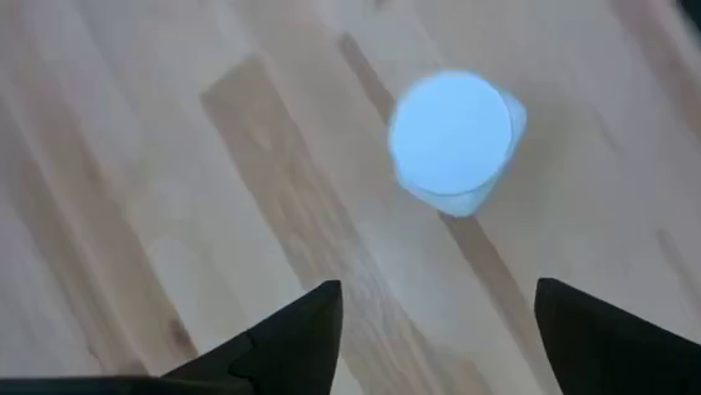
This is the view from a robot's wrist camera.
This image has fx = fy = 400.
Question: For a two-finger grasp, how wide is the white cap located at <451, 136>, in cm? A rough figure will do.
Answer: 4

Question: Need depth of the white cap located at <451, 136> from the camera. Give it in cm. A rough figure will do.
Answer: 13

